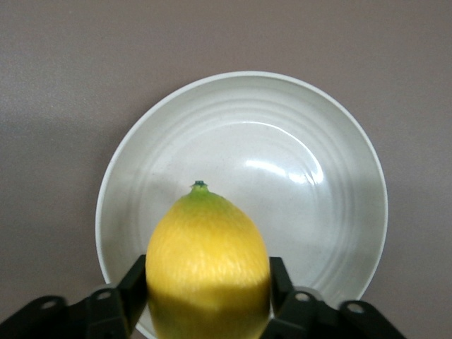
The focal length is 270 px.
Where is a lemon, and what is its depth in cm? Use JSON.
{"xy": [207, 270], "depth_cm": 10.8}
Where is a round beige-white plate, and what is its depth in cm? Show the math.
Location: (272, 144)
Endpoints: (107, 168), (386, 198)
Apparent span = sqrt((386 - 107)^2 + (198 - 168)^2) = 281 px
Actual span ≈ 18.4 cm
Distance from the camera = focal length * actual span / apparent span = 270 * 18.4 / 281 = 17.7 cm
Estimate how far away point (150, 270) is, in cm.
12.2
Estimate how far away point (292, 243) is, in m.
0.20
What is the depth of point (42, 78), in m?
0.17
